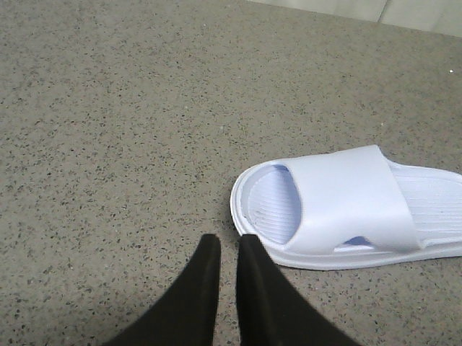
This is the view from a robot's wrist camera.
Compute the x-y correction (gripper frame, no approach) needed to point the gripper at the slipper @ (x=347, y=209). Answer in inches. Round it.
right 3 inches; down 2 inches
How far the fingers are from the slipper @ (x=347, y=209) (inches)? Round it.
around 6 inches
